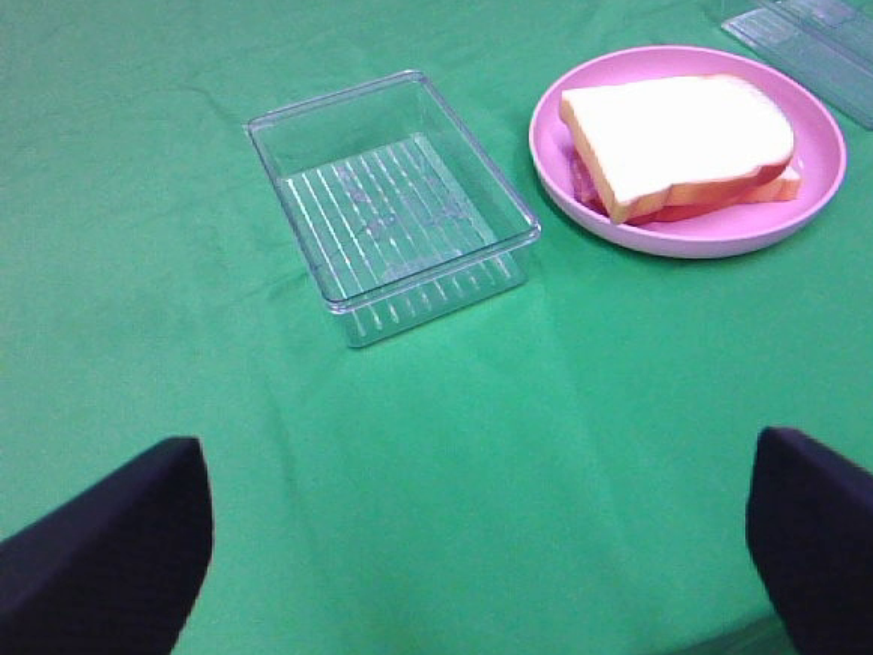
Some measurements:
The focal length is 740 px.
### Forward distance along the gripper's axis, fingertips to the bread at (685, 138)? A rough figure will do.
around 39 cm

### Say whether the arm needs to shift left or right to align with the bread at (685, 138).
right

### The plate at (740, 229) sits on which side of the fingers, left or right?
right

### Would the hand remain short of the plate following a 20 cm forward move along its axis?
yes

